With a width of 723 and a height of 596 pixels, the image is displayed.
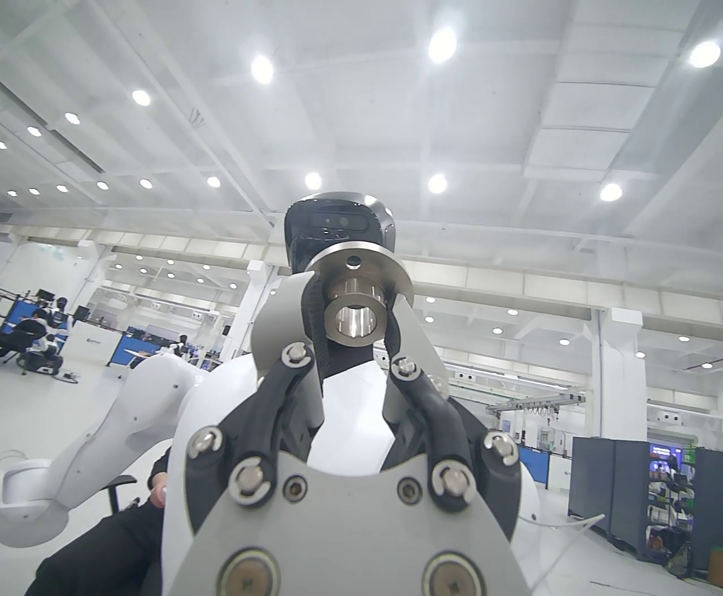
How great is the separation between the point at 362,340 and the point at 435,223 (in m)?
5.067

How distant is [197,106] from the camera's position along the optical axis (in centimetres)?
351.0

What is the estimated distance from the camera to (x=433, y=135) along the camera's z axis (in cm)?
351.1

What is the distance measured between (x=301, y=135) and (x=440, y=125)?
1.896 metres

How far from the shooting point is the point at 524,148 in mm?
3402

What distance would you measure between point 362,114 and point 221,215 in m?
3.806

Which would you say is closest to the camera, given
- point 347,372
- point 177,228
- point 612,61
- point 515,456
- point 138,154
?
point 515,456

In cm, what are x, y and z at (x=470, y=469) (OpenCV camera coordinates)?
(3.0, 4.2, 6.6)

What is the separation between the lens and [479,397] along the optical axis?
7373 mm

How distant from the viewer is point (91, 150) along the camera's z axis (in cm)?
472.0

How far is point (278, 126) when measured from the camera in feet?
12.195

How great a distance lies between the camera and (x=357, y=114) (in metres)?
3.402

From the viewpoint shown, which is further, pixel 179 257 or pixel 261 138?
pixel 179 257

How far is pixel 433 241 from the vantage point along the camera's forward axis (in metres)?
5.241

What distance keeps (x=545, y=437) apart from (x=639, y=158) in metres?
6.548

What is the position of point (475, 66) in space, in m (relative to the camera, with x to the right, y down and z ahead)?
(1.320, -2.515, 2.717)

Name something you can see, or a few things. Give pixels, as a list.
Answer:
- round steel flange (362, 267)
